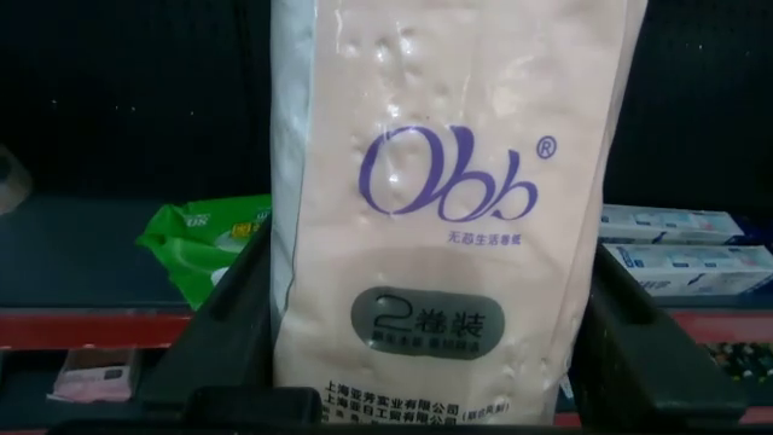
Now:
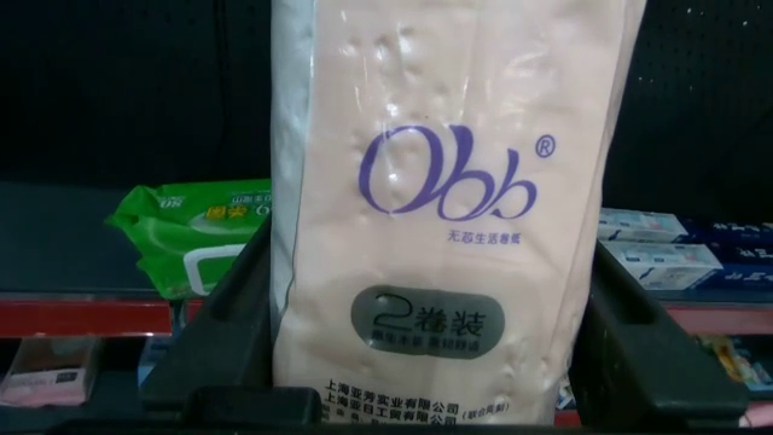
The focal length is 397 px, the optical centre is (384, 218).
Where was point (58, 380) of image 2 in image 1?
[106, 376]
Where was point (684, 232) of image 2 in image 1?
[739, 232]
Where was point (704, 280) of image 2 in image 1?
[763, 285]
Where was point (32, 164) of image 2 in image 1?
[70, 178]
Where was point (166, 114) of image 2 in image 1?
[193, 122]
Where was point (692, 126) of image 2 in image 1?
[749, 111]
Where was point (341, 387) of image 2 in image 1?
moved
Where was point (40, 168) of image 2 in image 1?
[78, 182]
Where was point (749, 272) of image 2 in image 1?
out of view
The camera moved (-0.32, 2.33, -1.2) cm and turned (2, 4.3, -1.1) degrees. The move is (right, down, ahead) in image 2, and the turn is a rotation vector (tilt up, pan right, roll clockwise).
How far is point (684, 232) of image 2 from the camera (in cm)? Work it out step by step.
Same point in image 1: (739, 232)
Lens distortion: small
With the camera's turn undone = (739, 232) rotated by (-2, -4.3, 1.1) degrees = (689, 251)
Shift in y = 251 - 232 = 19 px
Pixels from centre = 251 - 218 = 33 px
Depth = (focal length * move down - pixels from centre * move ahead) / shift = (397 * 2.33 - 33 * (-1.2)) / 19 = (925.01 - (-39.6)) / 19 = 964.61 / 19 = 50.8 cm
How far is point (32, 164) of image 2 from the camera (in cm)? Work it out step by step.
Same point in image 1: (70, 178)
Lens distortion: small
With the camera's turn undone = (70, 178) rotated by (-2, -4.3, 1.1) degrees = (20, 183)
Shift in y = 183 - 164 = 19 px
Pixels from centre = 183 - 218 = -35 px
Depth = (focal length * move down - pixels from centre * move ahead) / shift = (397 * 2.33 - (-35) * (-1.2)) / 19 = (925.01 - 42) / 19 = 883.01 / 19 = 46.5 cm
